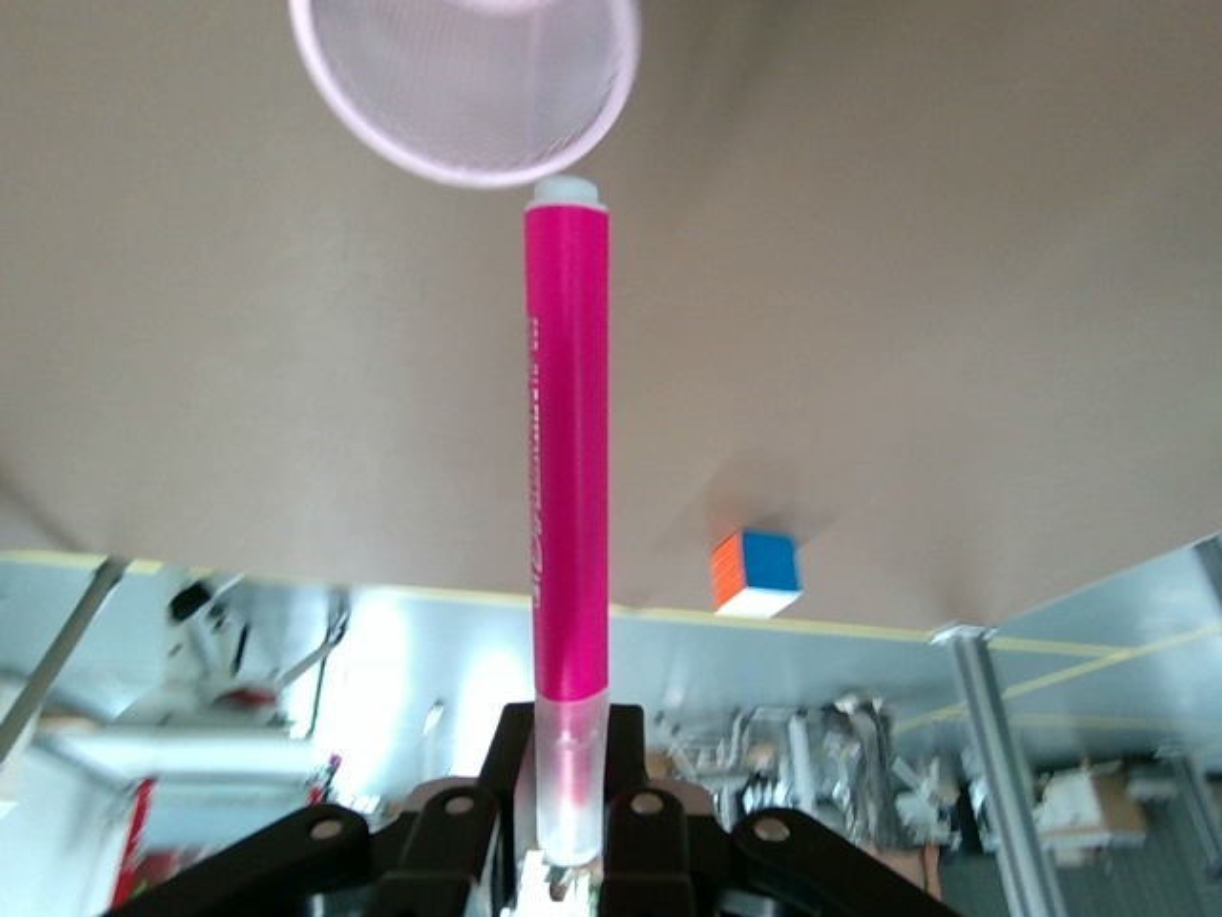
the pink marker located at (568, 480) longest visible dimension: 0.126 m
the pink marker located at (568, 480) - width: 0.013 m
